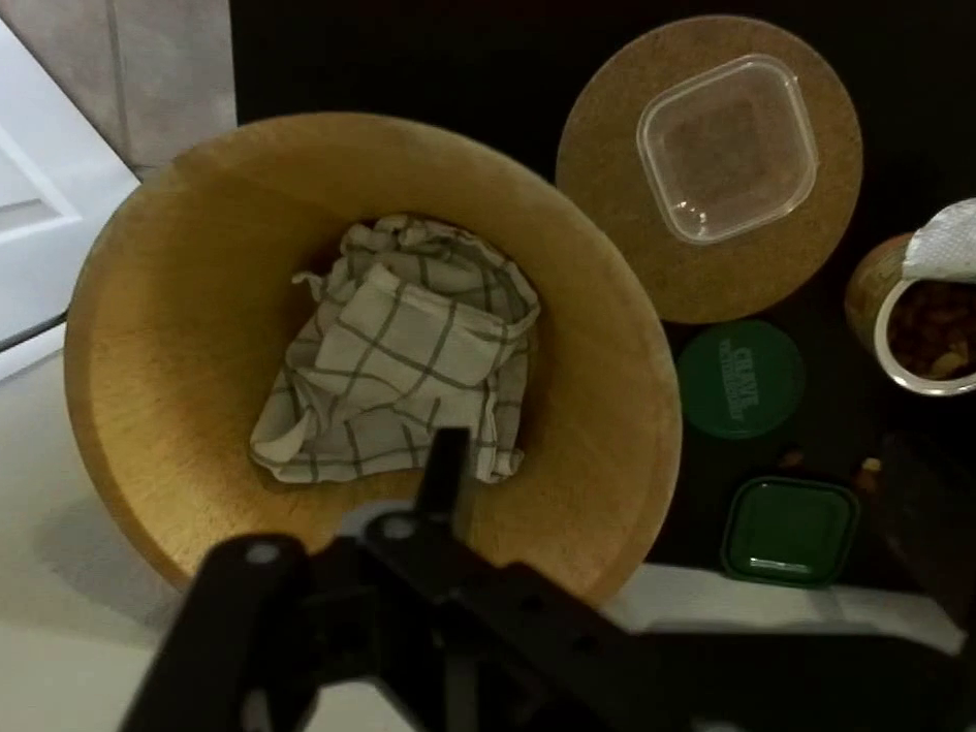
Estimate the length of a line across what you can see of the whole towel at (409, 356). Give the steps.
Real size ≈ 15.6 cm
Edges: (291, 341), (528, 371)
Size in pixels = √((528 − 291)² + (371 − 341)²) = 239 px
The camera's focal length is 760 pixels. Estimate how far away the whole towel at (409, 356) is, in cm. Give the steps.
Depth = focal length × real size ÷ size in pixels = 760 × 15.6 ÷ 239 = 49.6 cm
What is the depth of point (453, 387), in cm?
47.1
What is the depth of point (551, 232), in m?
0.364
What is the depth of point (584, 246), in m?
0.342
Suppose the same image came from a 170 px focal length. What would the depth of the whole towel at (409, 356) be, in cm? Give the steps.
Depth = focal length × real size ÷ size in pixels = 170 × 15.6 ÷ 239 = 11.1 cm
